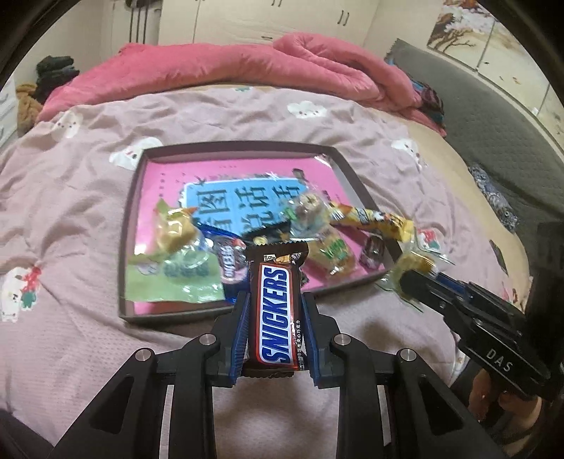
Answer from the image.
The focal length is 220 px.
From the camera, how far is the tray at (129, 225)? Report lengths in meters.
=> 0.191 meters
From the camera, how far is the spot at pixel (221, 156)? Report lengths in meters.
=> 0.297 meters
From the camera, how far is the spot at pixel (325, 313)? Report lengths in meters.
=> 0.209 meters
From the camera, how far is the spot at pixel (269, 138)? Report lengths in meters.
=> 0.343 meters
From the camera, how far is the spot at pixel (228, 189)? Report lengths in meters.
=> 0.272 meters
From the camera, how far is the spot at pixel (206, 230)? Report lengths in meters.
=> 0.206 meters
